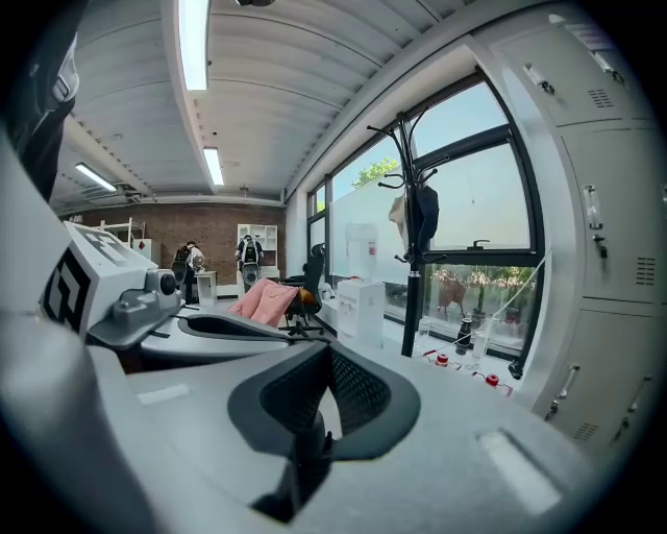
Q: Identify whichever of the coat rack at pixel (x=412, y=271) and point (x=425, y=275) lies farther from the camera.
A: point (x=425, y=275)
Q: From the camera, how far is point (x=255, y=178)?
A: ~3.12 metres
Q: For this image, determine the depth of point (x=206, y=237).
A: ~3.27 metres
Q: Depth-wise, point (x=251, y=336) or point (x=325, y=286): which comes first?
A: point (x=251, y=336)
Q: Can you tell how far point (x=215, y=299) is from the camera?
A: ~3.11 metres
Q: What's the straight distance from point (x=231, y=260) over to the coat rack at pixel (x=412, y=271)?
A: ~4.11 metres
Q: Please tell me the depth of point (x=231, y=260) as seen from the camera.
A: ~3.56 metres
